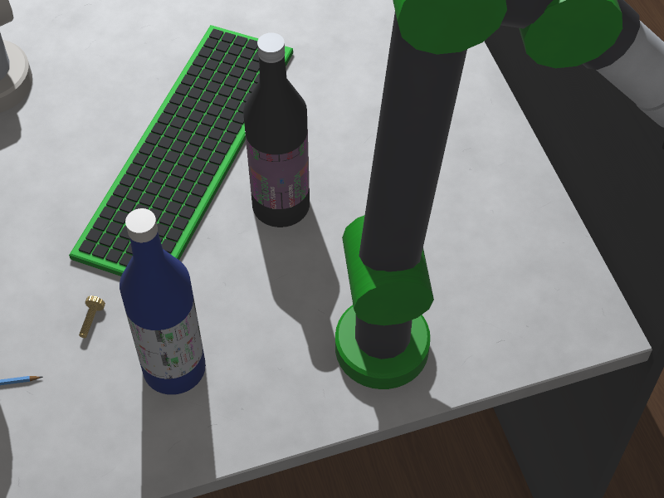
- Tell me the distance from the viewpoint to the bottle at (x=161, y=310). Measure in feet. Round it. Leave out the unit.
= 4
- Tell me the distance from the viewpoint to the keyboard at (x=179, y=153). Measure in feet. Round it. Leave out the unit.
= 5
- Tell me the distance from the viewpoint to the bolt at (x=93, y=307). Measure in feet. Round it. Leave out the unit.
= 5
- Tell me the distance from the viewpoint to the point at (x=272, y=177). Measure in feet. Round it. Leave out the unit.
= 5
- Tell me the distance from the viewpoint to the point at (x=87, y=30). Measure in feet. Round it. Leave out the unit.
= 6
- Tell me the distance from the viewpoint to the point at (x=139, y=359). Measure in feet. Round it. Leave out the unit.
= 5
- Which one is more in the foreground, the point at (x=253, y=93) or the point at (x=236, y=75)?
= point at (x=253, y=93)
